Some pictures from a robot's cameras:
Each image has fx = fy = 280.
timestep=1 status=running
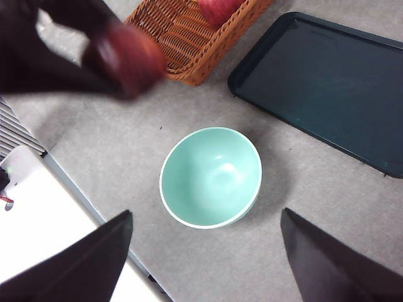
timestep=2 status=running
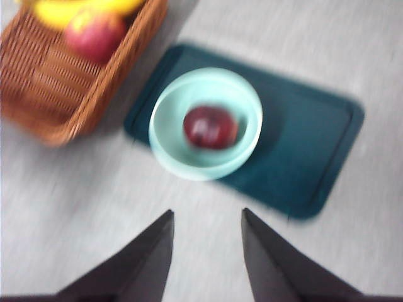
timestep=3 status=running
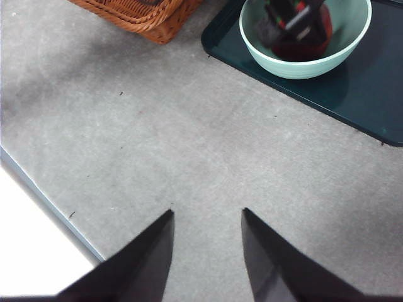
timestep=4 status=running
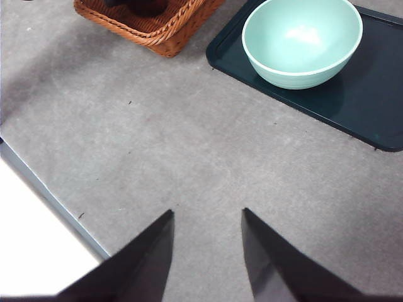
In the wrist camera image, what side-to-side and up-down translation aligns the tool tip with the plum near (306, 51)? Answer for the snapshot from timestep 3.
The move is 10.0 cm to the right and 6.1 cm up.

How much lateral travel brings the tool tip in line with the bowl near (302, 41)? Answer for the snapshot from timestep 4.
11.9 cm to the right or so.

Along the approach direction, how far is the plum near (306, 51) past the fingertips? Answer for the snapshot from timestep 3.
That'd be 19.8 cm.

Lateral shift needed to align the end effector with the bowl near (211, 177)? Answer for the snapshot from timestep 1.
0.6 cm to the right or so.

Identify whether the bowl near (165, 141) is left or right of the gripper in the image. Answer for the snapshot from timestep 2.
Pretty sure it's left.

